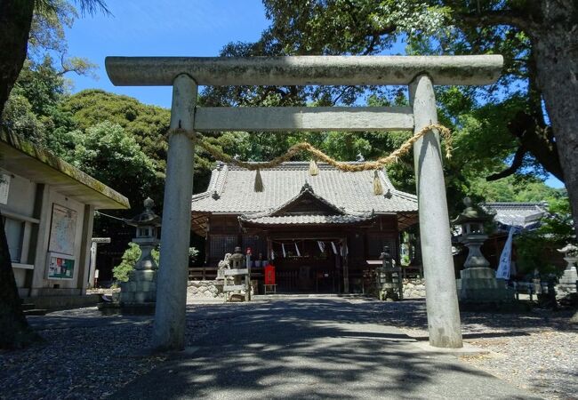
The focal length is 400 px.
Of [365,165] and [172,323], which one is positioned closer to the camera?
[172,323]

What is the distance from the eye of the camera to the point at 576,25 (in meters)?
5.99

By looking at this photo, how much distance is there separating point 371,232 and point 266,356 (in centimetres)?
1625

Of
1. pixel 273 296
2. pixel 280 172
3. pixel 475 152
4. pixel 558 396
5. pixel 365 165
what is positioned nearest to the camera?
pixel 558 396

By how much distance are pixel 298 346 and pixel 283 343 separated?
295 mm

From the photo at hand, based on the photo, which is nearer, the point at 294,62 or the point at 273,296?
the point at 294,62

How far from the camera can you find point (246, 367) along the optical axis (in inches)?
142

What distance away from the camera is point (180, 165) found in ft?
15.4

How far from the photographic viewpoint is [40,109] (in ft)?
70.9

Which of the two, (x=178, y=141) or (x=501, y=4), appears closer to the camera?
(x=178, y=141)

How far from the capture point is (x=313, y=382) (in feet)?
10.3

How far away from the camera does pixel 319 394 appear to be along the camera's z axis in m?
2.87

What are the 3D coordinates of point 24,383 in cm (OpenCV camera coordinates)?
(-223, 155, 336)

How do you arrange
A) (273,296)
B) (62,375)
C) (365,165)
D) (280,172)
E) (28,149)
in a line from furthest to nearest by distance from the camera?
(280,172) > (273,296) > (28,149) > (365,165) > (62,375)

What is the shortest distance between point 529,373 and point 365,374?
162cm

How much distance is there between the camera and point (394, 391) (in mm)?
2965

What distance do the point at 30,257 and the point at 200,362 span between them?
28.6ft

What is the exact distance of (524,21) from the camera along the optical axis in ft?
22.4

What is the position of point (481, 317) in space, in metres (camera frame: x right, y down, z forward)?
(3.85, 2.36, 7.98)

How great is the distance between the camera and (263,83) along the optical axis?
520 cm

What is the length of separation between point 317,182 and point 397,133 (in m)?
5.37

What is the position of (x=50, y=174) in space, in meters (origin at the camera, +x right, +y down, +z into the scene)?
(-6.09, -0.65, 10.16)

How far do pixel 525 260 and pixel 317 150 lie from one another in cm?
1028
